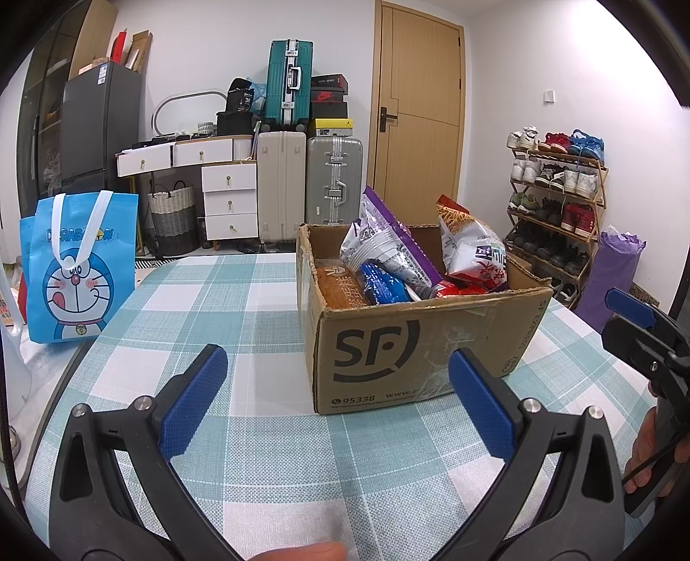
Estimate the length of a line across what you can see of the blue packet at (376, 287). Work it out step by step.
True size ≈ 2.7 cm
Edges: (364, 294), (397, 277)
Apparent size = √((397 − 364)² + (294 − 277)²) = 37 px
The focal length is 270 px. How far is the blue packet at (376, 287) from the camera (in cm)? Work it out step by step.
Distance = focal length × true size ÷ apparent size = 270 × 2.7 ÷ 37 = 19.7 cm
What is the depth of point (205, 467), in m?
0.13
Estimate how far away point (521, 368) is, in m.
0.23
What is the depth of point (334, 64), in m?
1.71
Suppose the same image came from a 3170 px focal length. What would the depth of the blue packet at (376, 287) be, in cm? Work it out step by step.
Distance = focal length × true size ÷ apparent size = 3170 × 2.7 ÷ 37 = 231.3 cm
